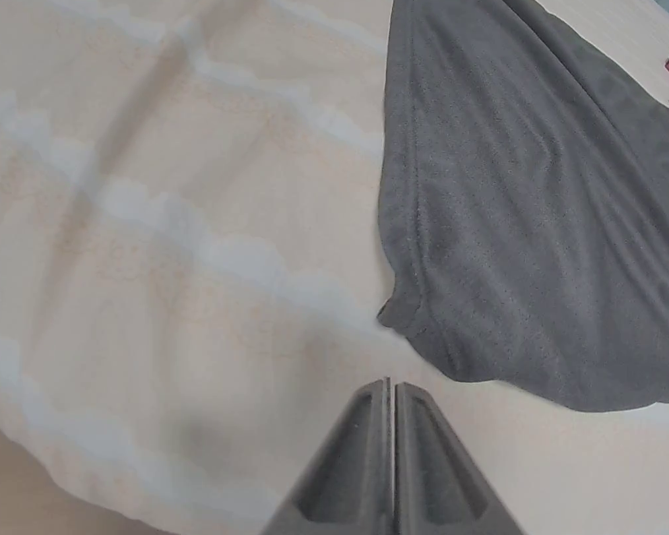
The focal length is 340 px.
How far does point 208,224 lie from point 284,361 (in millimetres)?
54

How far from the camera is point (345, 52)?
6.40 inches

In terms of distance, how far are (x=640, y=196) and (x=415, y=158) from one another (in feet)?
0.56

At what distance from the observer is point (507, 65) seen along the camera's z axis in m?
0.18

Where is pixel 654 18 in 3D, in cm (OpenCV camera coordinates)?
(78.0, -59.7, 47.4)

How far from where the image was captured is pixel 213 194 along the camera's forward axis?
0.12m

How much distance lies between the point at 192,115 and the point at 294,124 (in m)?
0.04

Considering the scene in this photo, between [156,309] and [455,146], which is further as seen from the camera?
[455,146]

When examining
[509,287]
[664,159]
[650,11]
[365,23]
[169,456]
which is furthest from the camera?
[650,11]

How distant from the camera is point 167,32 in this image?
5.72 inches

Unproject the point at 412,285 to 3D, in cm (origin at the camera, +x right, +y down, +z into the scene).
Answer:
(2.7, 0.7, 11.8)

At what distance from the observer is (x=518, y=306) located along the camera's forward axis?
4.93 inches

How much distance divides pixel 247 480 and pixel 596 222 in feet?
0.66

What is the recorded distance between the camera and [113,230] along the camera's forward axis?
11.6 cm

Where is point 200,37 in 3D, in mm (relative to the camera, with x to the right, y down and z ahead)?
(-70, -109, 142)

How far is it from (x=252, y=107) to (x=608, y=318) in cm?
19.7

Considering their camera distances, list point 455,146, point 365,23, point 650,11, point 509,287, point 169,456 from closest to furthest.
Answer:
point 169,456 < point 509,287 < point 455,146 < point 365,23 < point 650,11

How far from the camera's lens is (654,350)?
0.14 metres

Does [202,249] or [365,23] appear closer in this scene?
[202,249]

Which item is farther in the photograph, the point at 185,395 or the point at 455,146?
the point at 455,146

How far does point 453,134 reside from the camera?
152 mm

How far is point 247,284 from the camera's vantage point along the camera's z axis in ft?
0.39

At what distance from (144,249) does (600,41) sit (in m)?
0.49
